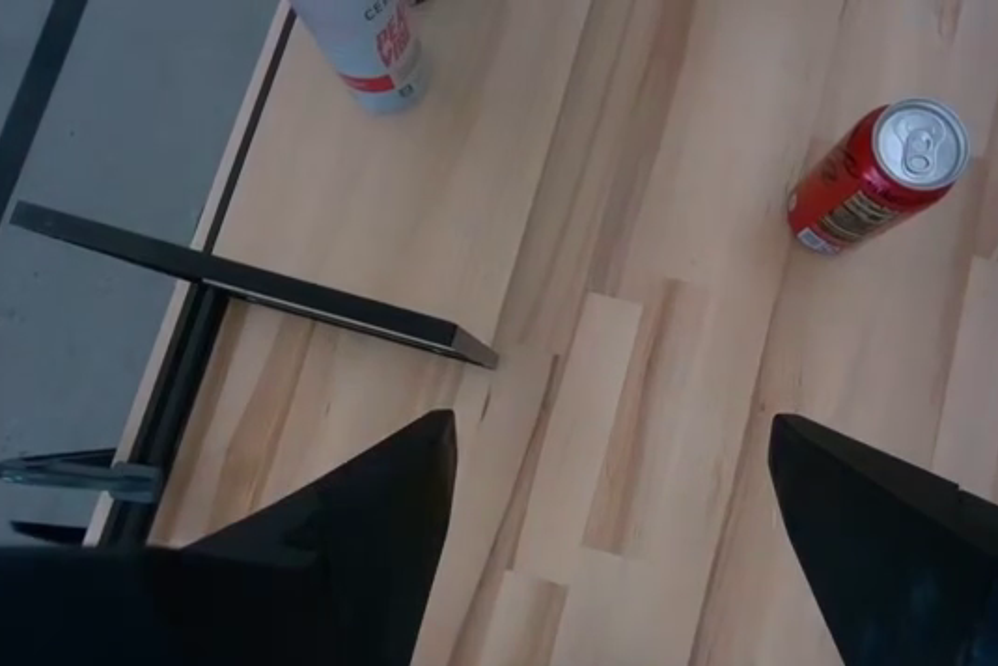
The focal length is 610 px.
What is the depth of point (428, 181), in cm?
40.5
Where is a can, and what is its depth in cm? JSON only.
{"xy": [892, 166], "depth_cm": 33.3}
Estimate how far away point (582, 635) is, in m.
0.416
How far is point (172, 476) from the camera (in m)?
0.421
